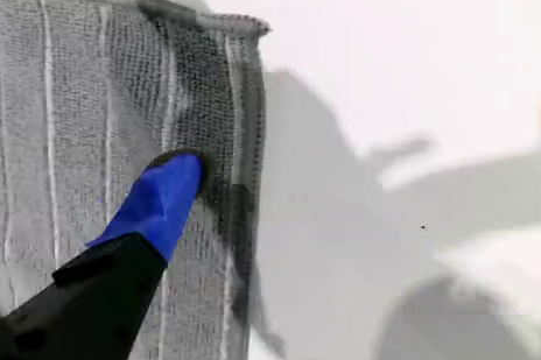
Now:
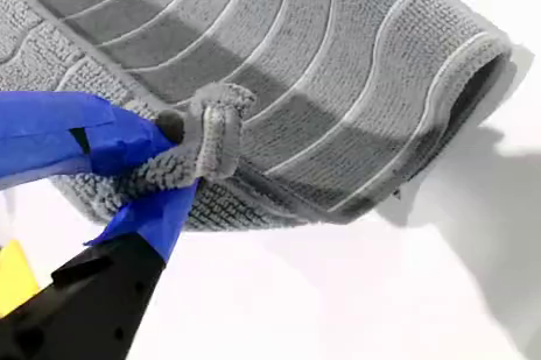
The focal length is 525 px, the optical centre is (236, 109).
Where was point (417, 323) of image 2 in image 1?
out of view
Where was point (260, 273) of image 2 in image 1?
out of view
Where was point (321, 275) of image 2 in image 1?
out of view
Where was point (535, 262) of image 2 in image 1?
out of view
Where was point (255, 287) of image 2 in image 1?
out of view
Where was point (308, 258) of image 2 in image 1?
out of view
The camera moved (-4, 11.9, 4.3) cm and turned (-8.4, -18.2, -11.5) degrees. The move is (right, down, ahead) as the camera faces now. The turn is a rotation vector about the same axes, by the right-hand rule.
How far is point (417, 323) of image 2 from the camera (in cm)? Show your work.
Same point in image 1: out of view, so can't triangulate
Depth ≈ 21.3 cm
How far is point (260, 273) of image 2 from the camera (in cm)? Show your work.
Same point in image 1: out of view, so can't triangulate
Depth ≈ 28.1 cm
